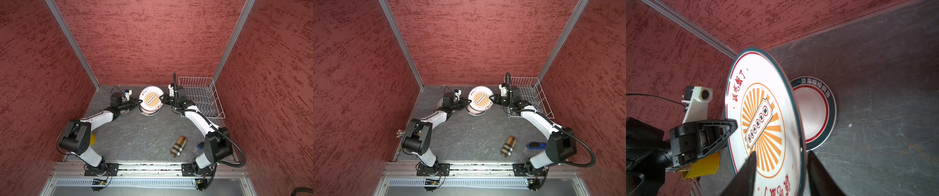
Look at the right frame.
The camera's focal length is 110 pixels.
For the fingers to line up with the dark-rimmed lettered plate at 815,115, the hand should shift 100 mm to the right.
Projected onto the approach axis, the distance from the fingertips to the dark-rimmed lettered plate at 815,115 comes to 186 mm.
